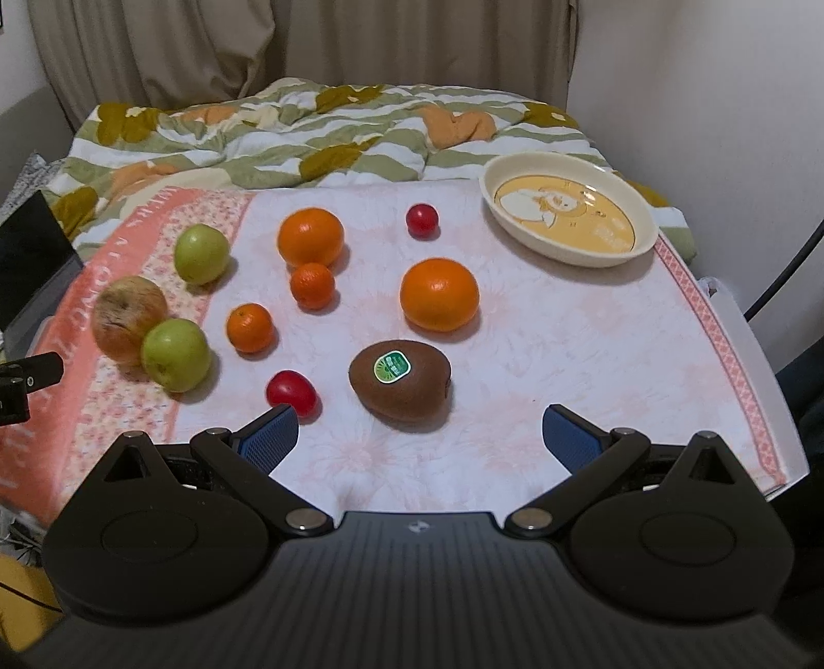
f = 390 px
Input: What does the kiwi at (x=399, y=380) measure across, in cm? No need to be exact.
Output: 6 centimeters
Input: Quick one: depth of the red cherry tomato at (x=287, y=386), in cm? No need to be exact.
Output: 23 centimeters
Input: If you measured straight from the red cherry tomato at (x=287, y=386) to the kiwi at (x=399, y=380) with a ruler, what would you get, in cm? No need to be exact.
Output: 7 centimeters
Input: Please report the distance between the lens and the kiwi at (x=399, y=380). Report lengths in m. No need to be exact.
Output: 0.22 meters
